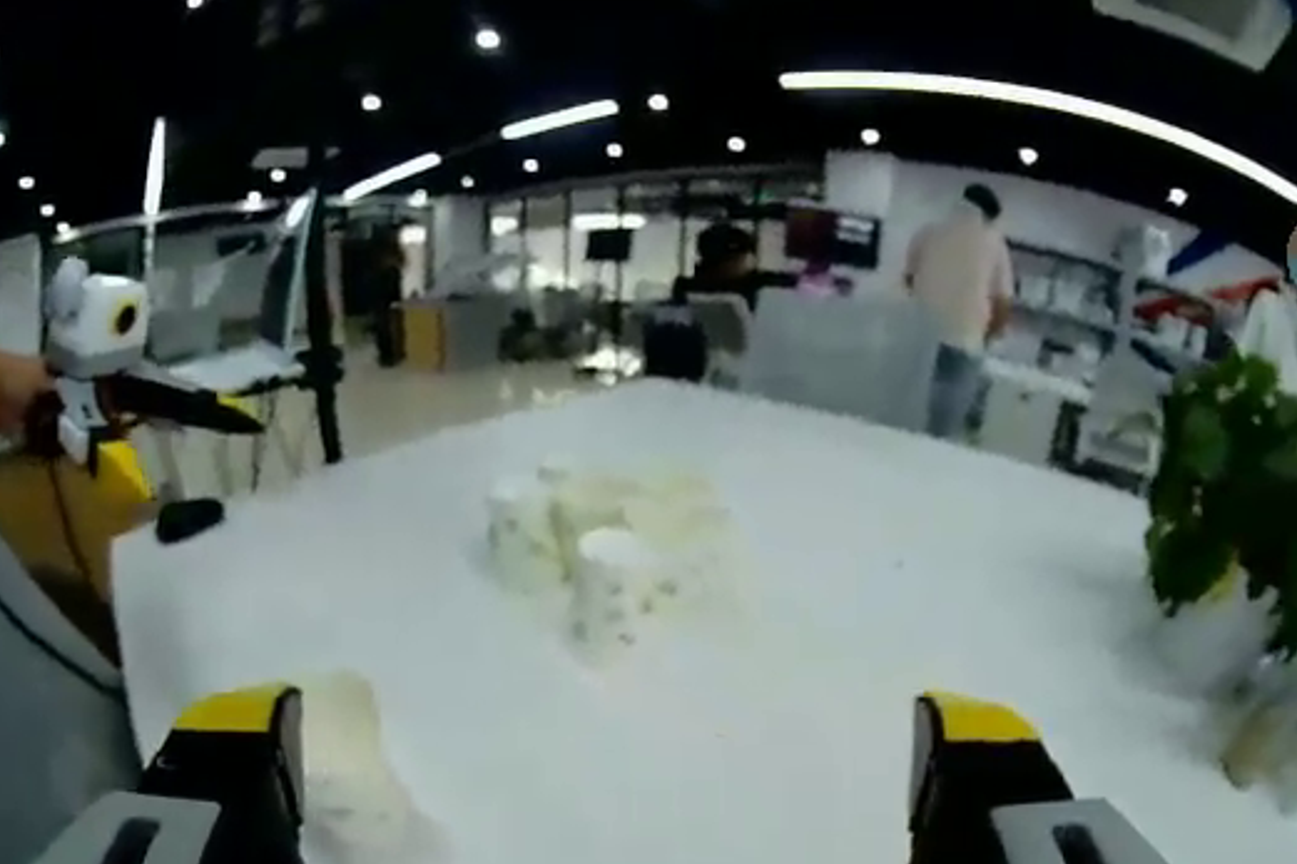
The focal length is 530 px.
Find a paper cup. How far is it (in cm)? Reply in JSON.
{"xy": [529, 563], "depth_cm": 42.9}
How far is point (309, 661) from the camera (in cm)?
33.0
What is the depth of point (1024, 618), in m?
0.364
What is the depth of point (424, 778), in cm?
25.0
